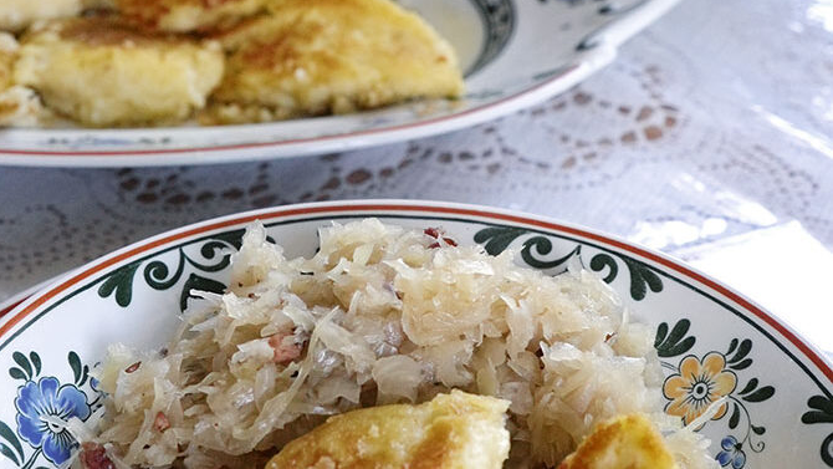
What's the depth to the breaded dumpling at (331, 56)? Reply in plain English.
The distance from the camera to the breaded dumpling at (331, 56) is 0.540 metres.
